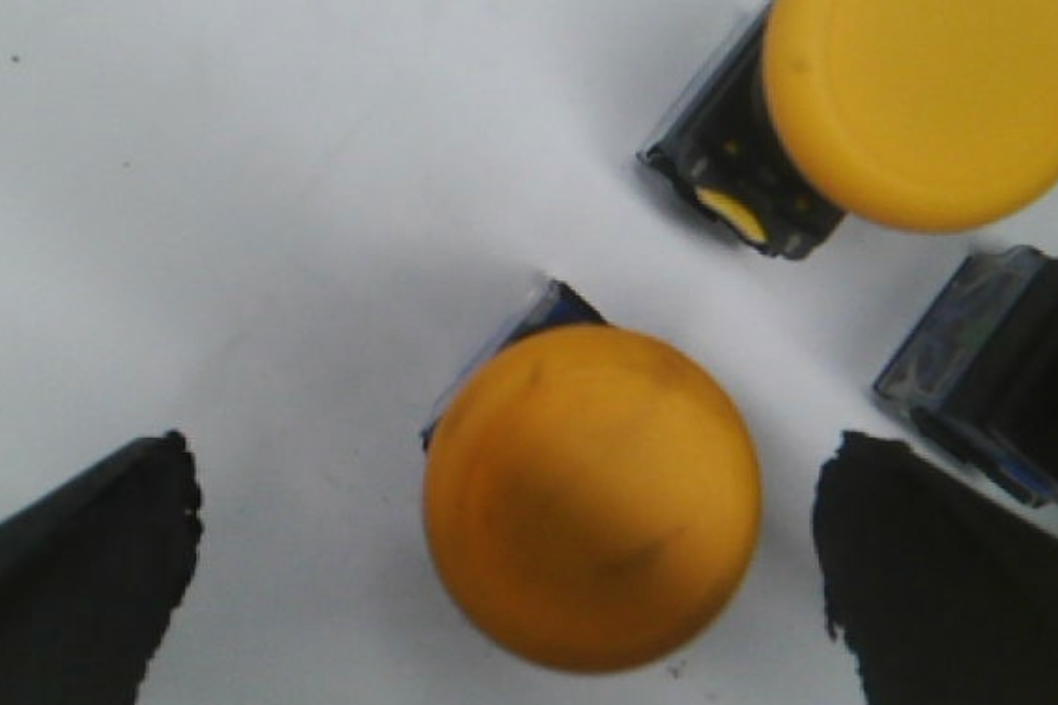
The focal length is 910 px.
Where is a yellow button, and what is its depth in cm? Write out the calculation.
Location: (591, 489)
Edges: (592, 326), (592, 670)
Span in the image = 670 - 326 = 344 px
True span ≈ 3.8 cm
Depth = focal length · true span / span in the image = 910 · 3.8 / 344 = 10.1 cm
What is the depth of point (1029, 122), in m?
0.101
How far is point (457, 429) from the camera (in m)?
0.102
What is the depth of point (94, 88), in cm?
17.0
